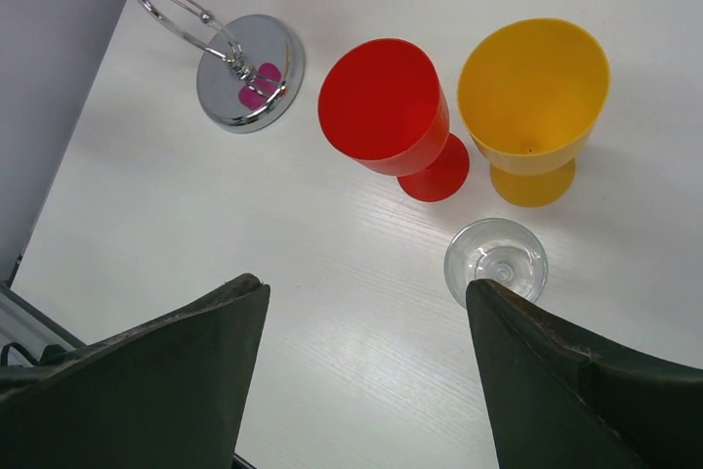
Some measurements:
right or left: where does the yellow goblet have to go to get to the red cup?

left

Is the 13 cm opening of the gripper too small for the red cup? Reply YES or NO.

NO

